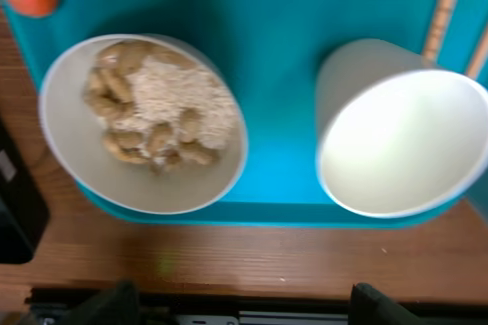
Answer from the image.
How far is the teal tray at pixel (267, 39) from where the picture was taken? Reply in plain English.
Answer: About 19.8 centimetres from the camera.
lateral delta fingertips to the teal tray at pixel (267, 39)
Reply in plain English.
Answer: Looks like 1.4 centimetres to the right.
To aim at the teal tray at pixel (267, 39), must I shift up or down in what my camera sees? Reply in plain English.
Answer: Up, in the camera frame.
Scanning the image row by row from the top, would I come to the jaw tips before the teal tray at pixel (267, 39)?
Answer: No.
